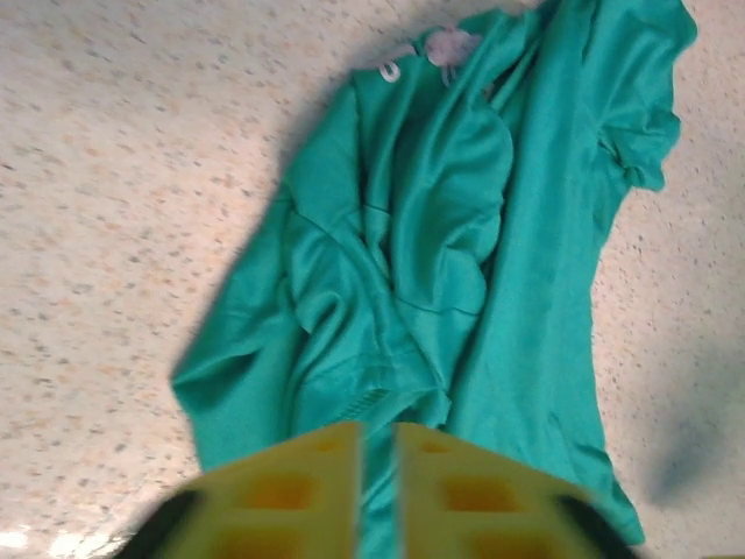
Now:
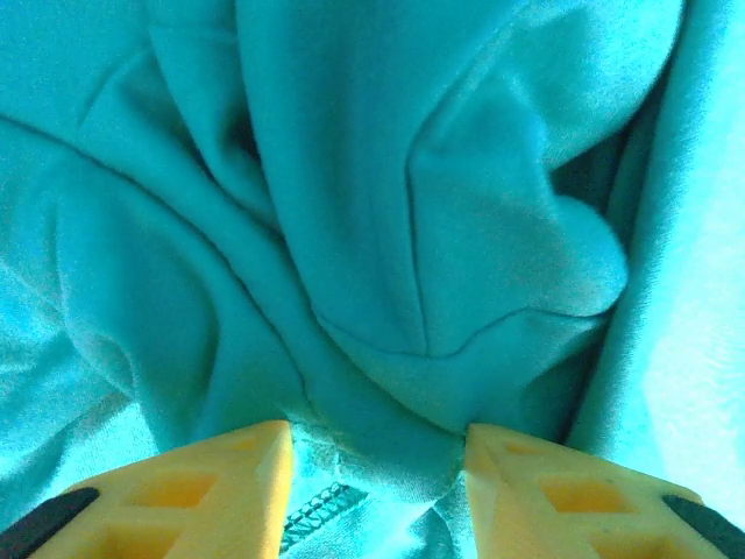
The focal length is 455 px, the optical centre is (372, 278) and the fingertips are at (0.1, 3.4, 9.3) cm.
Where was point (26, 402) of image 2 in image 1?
[255, 329]
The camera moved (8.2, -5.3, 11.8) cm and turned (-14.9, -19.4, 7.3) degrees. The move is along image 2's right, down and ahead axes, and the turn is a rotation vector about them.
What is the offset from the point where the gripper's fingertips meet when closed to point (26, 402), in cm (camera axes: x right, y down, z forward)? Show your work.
In image 1: (255, 329)
Lens distortion: small
With the camera's turn undone = (255, 329) rotated by (14.9, 19.4, -7.3) degrees = (412, 214)
Parallax in x = 412 - 26 = 386 px
Pixels from centre = 412 - 372 = 40 px
Depth = (focal length * move right - pixels from centre * move ahead) / parallax = (455 * 8.2 - 40 * 11.8) / 386 = (3731 - 472) / 386 = 3259 / 386 = 8.4 cm
Right of the camera = (x - centre x) * depth / focal length = (26 - 372) * 8.4 / 455 = -6.4 cm
Down from the camera = (y - centre y) * depth / focal length = (402 - 278) * 8.4 / 455 = 2.3 cm
Offset = (right, down, depth) - fingertips = (-6.4, 2.3, 8.4) - (0.1, 3.4, 9.3) = (-6.5, -1.1, -0.9) cm
Would the fingertips close on that exact spot? no
